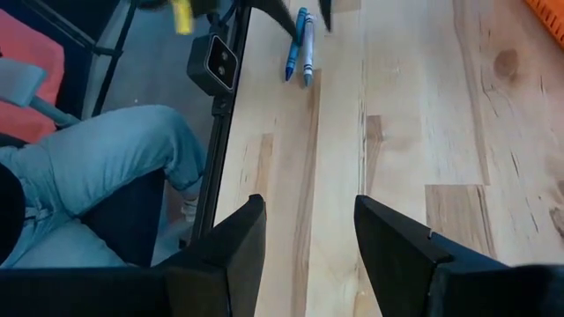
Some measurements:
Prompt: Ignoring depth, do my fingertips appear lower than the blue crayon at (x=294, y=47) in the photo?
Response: Yes

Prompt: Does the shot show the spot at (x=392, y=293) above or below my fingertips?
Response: Below

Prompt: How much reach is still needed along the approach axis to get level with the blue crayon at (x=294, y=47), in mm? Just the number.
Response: 228

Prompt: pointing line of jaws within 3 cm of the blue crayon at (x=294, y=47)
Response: No

